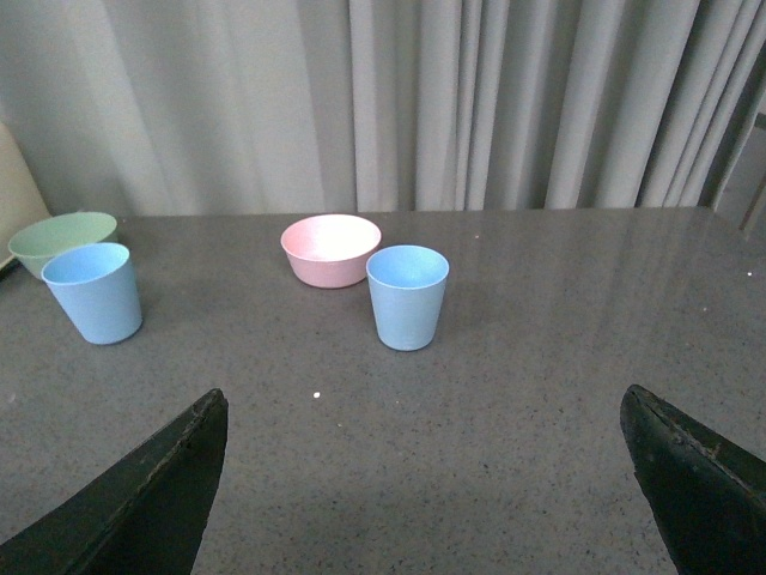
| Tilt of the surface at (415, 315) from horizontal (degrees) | 81 |
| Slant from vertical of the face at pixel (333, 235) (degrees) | 39 |
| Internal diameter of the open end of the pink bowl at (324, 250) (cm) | 12.2 |
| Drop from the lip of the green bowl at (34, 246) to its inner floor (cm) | 2.3 |
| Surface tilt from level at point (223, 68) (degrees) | 84 |
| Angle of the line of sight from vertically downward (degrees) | 58 |
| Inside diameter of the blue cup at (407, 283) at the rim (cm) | 7.1 |
